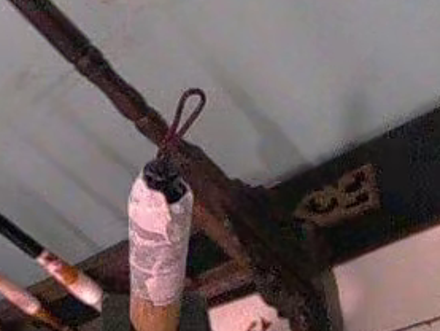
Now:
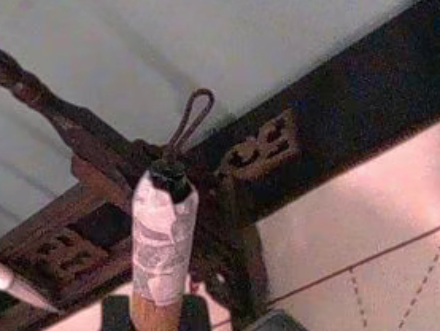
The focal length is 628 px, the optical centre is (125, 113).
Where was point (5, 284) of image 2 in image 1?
[94, 299]
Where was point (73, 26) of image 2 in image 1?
[173, 64]
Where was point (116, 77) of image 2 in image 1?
[206, 115]
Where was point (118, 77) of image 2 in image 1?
[207, 115]
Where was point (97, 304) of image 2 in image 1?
hidden
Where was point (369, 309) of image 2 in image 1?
out of view
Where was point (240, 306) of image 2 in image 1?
out of view
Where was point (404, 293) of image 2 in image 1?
out of view
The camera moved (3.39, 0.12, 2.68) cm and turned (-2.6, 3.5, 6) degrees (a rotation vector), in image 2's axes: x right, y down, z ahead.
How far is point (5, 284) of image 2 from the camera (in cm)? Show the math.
In image 1: (94, 299)
Lens distortion: small
Without the rotation = (94, 299) rotated by (2.6, -3.5, -6) degrees = (74, 273)
Parallax in x = 74 - 5 = 69 px
Pixels from centre = 74 - 125 = -51 px
Depth = (focal length × move right - pixels from centre × move ahead) / parallax = (628 × 3.39 - (-51) × 2.68) / 69 = (2128.92 - (-136.68)) / 69 = 2265.6 / 69 = 32.8 cm
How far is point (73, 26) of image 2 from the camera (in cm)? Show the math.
In image 1: (173, 64)
Lens distortion: small
Without the rotation = (173, 64) rotated by (2.6, -3.5, -6) degrees = (128, 33)
Parallax in x = 128 - 73 = 55 px
Pixels from centre = 128 - 125 = 3 px
Depth = (focal length × move right - pixels from centre × move ahead) / parallax = (628 × 3.39 - 3 × 2.68) / 55 = (2128.92 - 8.04) / 55 = 2120.88 / 55 = 38.6 cm
